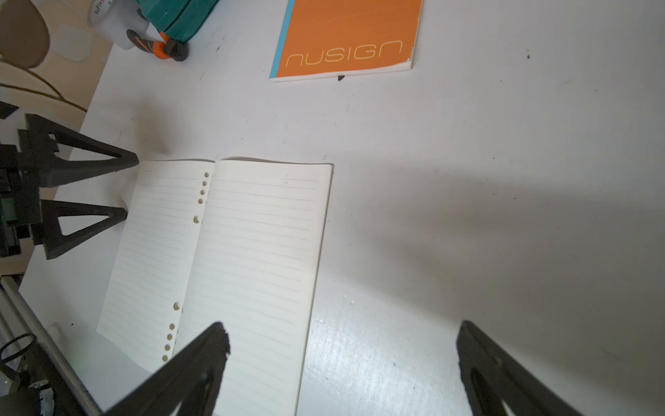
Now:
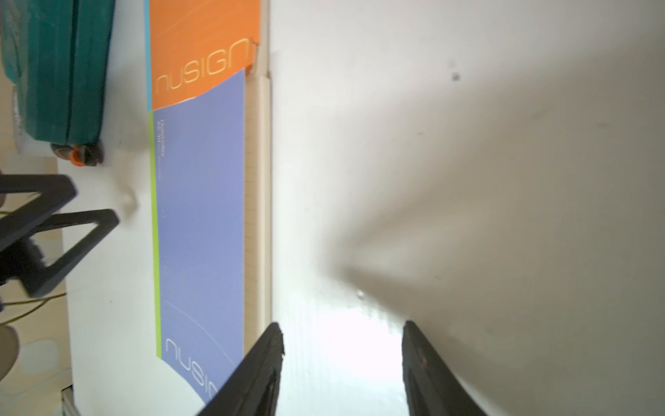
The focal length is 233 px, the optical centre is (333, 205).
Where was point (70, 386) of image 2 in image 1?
[16, 274]
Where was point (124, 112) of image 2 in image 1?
[237, 26]
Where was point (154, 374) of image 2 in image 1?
[191, 233]
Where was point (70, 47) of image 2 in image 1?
out of view
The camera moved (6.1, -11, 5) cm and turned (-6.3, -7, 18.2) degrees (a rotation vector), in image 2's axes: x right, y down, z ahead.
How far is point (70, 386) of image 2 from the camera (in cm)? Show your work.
Match in image 1: (16, 274)
Lens distortion: small, but non-square pixels can throw off triangulation
Depth ≈ 49.0 cm
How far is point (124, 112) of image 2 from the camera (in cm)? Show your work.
Match in image 1: (237, 26)
Lens distortion: small, but non-square pixels can throw off triangulation
Depth ≈ 23.6 cm
